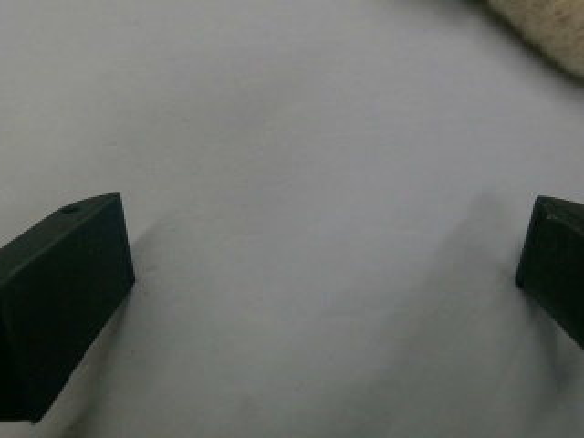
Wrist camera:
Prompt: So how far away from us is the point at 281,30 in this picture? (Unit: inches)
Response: About 5.0 inches

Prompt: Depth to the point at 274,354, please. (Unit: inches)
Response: About 3.4 inches

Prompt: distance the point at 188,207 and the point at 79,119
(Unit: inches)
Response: About 1.7 inches

